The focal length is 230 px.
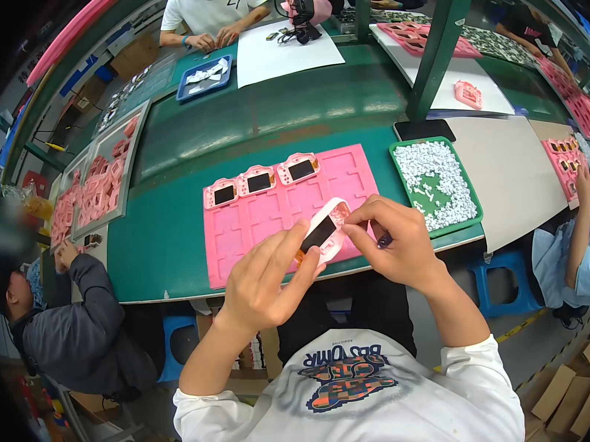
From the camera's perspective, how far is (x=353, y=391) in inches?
9.73

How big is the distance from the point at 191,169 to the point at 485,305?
140.4 cm

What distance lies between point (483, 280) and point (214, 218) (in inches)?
48.56

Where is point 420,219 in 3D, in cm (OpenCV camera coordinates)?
(13.1, -0.3, 21.1)

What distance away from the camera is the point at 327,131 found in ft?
1.61

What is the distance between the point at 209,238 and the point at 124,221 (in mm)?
353

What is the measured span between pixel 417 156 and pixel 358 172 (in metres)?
0.14

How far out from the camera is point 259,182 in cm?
47.3

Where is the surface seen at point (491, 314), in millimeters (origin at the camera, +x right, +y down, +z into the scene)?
(1056, 509, 805)

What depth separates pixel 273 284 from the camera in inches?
8.22

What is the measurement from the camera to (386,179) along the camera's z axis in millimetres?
433

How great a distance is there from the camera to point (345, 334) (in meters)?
0.48

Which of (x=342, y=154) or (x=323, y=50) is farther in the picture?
(x=323, y=50)

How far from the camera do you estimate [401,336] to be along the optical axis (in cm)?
48.6

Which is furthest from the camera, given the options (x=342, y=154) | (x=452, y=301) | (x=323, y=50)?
(x=323, y=50)

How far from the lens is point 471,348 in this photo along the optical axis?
0.771 ft

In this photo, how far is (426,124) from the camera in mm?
458

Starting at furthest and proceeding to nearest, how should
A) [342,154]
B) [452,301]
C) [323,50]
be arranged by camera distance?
[323,50] → [342,154] → [452,301]

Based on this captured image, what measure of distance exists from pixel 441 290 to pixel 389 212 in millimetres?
130

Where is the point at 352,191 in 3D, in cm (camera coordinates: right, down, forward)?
(11.1, -5.9, 43.5)

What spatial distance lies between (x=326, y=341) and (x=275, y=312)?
351mm

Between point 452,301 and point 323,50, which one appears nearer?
point 452,301
